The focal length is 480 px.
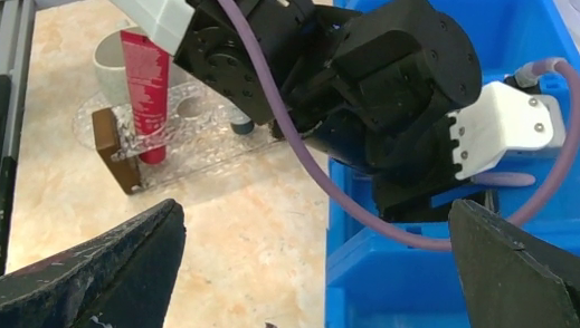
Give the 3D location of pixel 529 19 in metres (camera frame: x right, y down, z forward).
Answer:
(0.264, -0.160, 0.504)

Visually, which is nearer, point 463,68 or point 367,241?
point 463,68

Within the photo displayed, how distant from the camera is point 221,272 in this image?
1.513ft

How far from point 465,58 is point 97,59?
0.423 m

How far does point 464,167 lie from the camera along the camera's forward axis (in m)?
0.321

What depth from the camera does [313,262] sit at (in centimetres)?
45.4

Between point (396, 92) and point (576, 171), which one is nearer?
point (396, 92)

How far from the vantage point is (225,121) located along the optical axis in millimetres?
504

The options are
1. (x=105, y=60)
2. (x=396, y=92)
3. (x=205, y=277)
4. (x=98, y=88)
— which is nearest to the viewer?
(x=396, y=92)

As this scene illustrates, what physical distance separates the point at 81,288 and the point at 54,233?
0.472 metres

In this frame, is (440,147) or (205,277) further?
(205,277)

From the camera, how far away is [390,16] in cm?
25.2

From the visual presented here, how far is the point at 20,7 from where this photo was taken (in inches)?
31.14

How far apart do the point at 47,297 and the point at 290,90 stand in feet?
0.725

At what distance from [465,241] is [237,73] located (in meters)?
0.188

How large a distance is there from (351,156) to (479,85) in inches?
3.74

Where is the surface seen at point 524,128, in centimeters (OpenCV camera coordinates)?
(14.8, -2.2, 29.2)

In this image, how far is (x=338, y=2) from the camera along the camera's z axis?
1.984 feet

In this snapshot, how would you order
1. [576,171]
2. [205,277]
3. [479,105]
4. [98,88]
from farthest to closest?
[98,88] → [205,277] → [576,171] → [479,105]

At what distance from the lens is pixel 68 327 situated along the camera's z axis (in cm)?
8.7

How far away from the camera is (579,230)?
316mm

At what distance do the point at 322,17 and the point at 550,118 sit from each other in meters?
0.160

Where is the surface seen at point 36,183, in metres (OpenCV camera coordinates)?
(-0.279, 0.021, 0.559)
